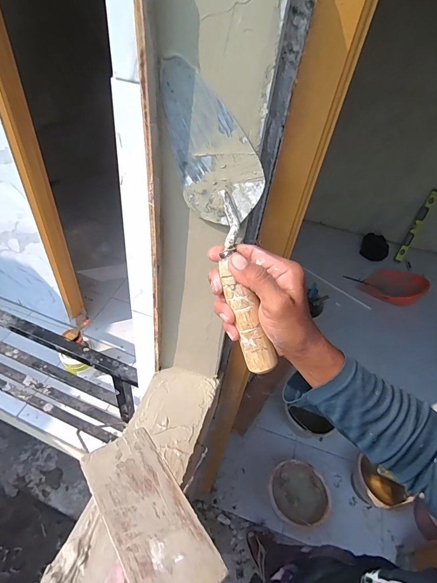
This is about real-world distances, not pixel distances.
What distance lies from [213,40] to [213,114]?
53mm

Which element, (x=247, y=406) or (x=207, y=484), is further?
(x=247, y=406)

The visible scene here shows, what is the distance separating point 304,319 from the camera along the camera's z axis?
1.061ft

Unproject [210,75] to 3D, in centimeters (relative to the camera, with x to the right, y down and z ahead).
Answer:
(-0.7, -18.7, 29.1)

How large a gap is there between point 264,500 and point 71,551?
3.726ft

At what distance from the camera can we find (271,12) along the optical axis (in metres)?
0.26

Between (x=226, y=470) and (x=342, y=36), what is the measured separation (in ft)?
4.82

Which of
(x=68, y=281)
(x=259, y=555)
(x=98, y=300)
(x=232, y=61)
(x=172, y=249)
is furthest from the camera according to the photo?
(x=98, y=300)

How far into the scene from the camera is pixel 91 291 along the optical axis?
7.052ft

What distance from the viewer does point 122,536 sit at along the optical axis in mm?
308

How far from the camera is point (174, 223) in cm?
39.6

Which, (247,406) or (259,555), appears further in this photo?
(247,406)

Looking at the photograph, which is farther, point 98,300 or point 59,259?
point 98,300

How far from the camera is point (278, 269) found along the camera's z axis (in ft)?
1.09

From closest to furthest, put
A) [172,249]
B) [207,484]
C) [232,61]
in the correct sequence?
[232,61], [172,249], [207,484]

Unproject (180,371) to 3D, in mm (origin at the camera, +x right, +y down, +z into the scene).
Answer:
(-70, 149, 595)

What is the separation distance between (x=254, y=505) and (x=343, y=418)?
118.0cm

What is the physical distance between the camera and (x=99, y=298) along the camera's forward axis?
218.4cm

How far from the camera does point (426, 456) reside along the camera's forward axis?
355mm

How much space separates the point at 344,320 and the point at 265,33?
2.10m

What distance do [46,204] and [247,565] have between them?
5.470ft

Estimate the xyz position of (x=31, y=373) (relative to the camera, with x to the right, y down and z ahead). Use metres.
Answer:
(-0.771, 0.338, 1.307)

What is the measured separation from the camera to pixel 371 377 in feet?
1.18
